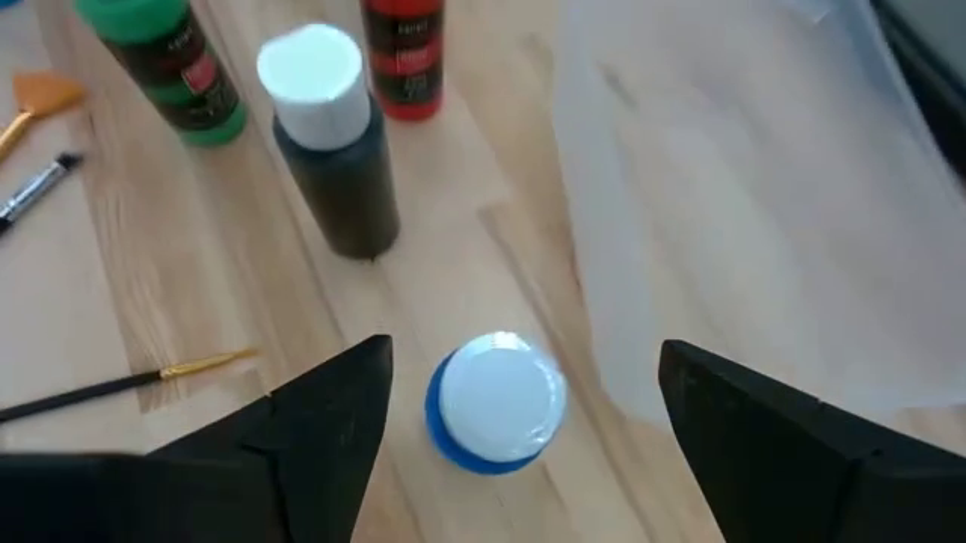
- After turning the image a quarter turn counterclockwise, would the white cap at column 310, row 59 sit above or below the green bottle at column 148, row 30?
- above
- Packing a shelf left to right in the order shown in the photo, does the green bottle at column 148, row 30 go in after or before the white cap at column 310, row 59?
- before
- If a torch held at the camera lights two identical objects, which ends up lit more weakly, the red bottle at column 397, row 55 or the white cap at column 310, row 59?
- the red bottle
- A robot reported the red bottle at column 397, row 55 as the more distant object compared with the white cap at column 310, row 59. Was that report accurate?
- yes
